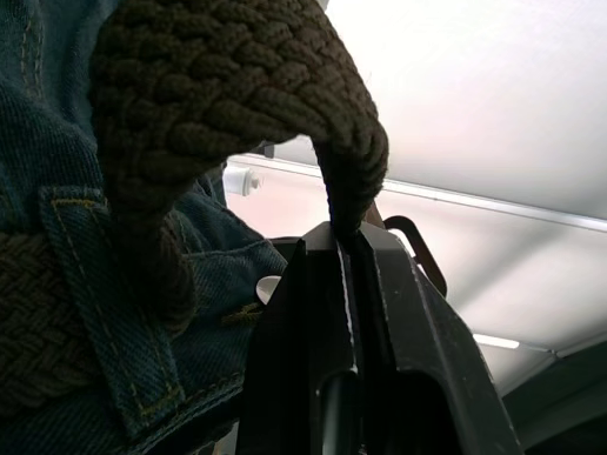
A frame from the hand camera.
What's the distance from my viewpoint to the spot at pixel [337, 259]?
Around 7.9 centimetres.
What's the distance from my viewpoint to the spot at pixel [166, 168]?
Around 6.0 centimetres.
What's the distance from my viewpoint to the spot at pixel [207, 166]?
Around 6.1 centimetres.
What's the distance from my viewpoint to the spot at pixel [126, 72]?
Around 6.0 centimetres.
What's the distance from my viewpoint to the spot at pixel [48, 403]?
Around 7.6 centimetres.
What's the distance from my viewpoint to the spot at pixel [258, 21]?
Around 6.2 centimetres.
